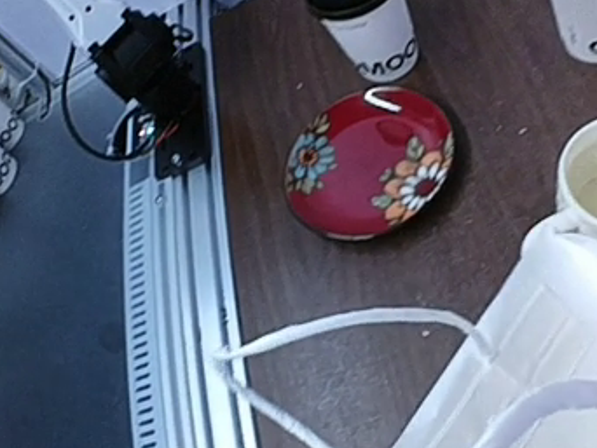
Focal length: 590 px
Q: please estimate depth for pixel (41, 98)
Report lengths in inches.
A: ~33.7 in
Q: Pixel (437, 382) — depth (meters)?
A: ~0.411 m
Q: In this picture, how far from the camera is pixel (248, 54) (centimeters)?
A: ~68.6 cm
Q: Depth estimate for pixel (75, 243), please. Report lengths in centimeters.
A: ~66.6 cm
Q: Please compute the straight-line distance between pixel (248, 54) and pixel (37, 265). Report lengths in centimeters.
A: ~36.0 cm
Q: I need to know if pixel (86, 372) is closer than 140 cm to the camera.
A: yes
